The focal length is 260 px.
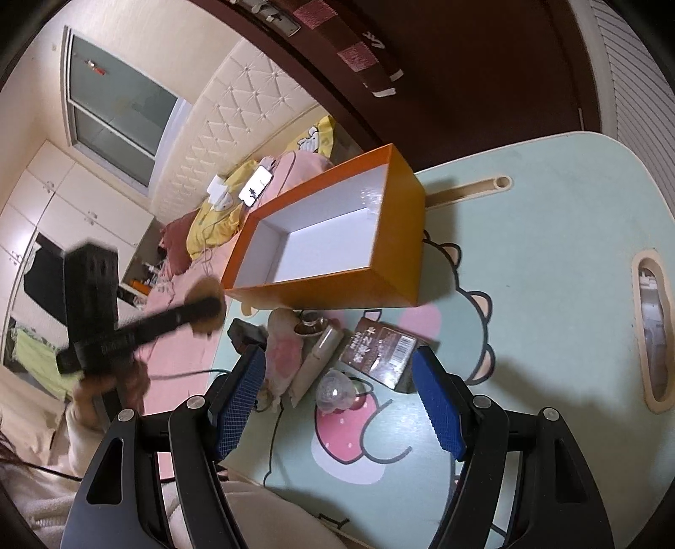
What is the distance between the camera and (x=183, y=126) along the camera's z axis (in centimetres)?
82.4

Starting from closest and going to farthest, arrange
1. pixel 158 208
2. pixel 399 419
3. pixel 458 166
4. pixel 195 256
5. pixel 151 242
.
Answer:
1. pixel 399 419
2. pixel 458 166
3. pixel 195 256
4. pixel 158 208
5. pixel 151 242

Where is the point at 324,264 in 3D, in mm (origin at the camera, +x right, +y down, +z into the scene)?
(-12, -21, 294)

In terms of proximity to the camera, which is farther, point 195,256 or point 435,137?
point 195,256

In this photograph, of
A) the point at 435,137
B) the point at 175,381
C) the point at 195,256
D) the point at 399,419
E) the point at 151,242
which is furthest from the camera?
the point at 151,242

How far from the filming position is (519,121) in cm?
47.7

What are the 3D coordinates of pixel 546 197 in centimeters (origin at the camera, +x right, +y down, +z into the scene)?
(16.9, -6.8, 14.8)

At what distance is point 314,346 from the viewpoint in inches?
9.52

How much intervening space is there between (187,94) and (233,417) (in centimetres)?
109.5

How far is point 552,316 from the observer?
0.120 metres

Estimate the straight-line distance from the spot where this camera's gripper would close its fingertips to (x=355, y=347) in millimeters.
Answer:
64

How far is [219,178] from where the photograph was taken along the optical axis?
3.466 ft

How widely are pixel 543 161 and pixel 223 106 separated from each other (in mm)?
964

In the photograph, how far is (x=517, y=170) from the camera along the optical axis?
0.571 feet

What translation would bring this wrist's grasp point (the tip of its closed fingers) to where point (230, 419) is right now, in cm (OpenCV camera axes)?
(-3.4, 0.7, -5.9)

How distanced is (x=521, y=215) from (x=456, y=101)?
1.931 ft

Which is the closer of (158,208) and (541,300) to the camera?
(541,300)

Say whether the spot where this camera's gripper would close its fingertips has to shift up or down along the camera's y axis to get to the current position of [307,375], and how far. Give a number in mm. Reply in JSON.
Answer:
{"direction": "down", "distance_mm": 46}

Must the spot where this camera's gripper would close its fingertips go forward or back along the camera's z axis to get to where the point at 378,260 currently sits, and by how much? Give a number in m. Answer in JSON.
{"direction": "forward", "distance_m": 0.029}

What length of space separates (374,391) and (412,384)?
0.103ft

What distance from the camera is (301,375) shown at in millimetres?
223

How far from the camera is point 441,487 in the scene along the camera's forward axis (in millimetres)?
116

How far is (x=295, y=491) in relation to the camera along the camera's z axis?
17.9 cm

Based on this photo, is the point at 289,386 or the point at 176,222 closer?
the point at 289,386

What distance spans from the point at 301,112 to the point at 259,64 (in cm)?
22.0

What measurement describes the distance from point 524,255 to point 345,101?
2.358 feet

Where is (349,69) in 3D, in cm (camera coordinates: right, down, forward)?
(3.9, -57.3, 52.6)
